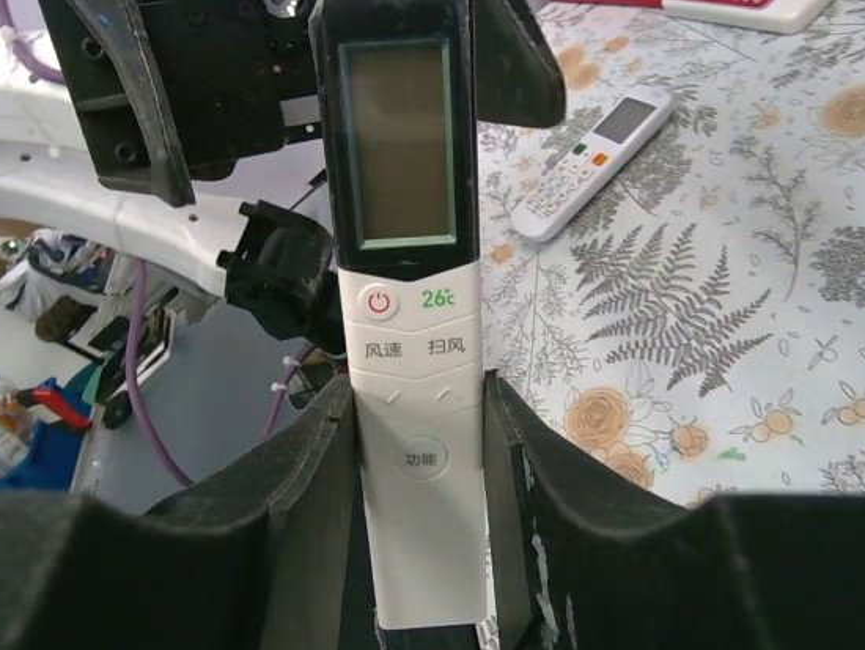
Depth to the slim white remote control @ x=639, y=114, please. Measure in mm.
446mm from the camera.
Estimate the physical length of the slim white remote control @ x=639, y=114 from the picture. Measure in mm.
I'd say 144mm.
